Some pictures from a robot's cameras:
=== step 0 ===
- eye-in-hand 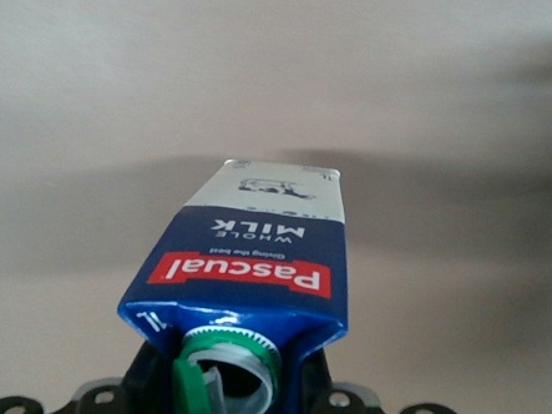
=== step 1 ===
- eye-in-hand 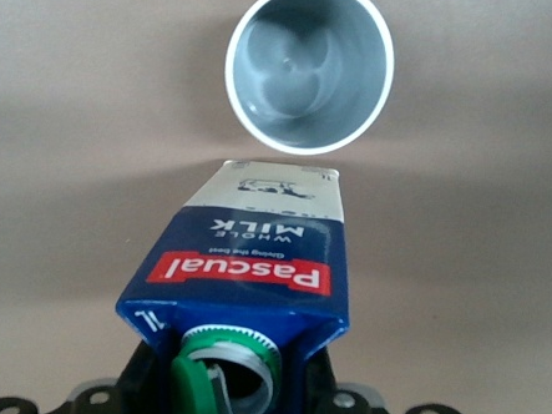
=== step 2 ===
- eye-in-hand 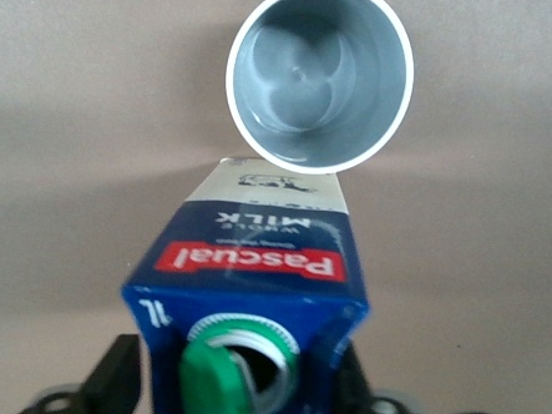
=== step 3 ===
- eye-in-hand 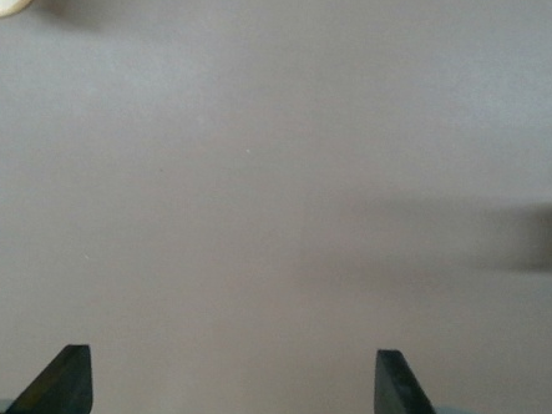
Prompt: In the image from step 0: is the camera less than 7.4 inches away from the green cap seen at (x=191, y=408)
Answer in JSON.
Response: {"value": true}

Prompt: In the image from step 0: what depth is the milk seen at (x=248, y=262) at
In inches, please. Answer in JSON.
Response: {"value_in": 6.6}

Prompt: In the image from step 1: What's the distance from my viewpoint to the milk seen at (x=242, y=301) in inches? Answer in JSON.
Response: {"value_in": 5.6}

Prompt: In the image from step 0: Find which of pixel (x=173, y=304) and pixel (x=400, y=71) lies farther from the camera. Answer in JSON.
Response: {"value": "pixel (x=400, y=71)"}

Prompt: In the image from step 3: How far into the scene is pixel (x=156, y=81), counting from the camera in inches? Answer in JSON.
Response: {"value_in": 23.7}

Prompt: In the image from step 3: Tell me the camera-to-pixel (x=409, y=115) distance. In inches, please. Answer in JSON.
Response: {"value_in": 24.3}

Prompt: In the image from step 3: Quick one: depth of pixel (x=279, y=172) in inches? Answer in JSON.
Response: {"value_in": 24.6}

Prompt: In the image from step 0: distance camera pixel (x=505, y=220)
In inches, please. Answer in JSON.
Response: {"value_in": 16.3}

